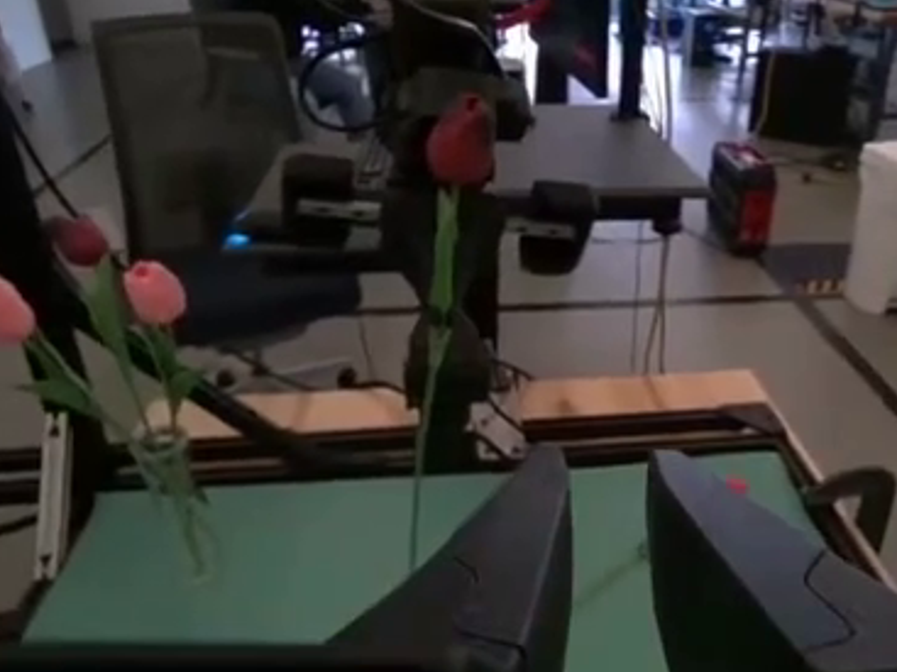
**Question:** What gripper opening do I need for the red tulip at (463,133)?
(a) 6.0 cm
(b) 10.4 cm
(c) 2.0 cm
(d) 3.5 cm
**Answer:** (d)

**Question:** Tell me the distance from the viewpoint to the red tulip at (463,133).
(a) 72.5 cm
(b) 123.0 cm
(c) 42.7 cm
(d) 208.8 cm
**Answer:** (c)

